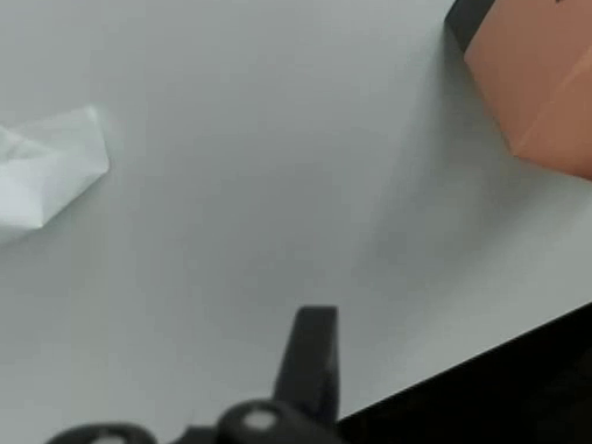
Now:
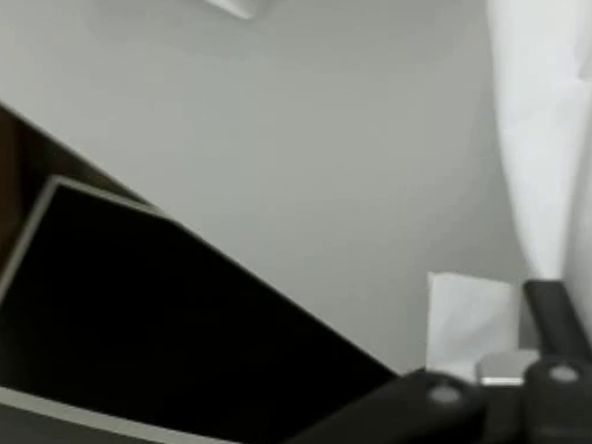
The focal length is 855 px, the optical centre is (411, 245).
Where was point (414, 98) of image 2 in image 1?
[6, 387]
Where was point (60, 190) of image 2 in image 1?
out of view
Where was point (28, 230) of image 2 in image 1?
out of view
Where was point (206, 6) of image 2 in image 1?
out of view
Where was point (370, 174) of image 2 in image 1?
out of view
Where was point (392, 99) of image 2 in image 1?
out of view
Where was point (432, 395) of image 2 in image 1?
on the gripper
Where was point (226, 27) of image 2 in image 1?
out of view
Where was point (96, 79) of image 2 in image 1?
out of view
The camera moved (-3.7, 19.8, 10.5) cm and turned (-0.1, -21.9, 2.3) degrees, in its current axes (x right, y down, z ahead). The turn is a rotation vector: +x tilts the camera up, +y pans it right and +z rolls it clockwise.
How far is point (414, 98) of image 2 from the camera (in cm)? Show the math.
Match in image 1: (6, 387)
Lens distortion: small
Without the rotation = (6, 387) rotated by (0.1, 21.9, -2.3) degrees = (365, 381)
Disparity in y = 381 − 98 = 283 px
Pixels from centre = 381 − 245 = 136 px
Depth = (focal length × move down − pixels from centre × move ahead) ÷ disparity = (855 × 19.8 − 136 × 10.5) ÷ 283 = (16929 − 1428) ÷ 283 = 15501 ÷ 283 = 54.8 cm
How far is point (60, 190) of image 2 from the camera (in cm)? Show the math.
Match in image 1: out of view, so can't triangulate
Estimated depth ≈ 128.5 cm
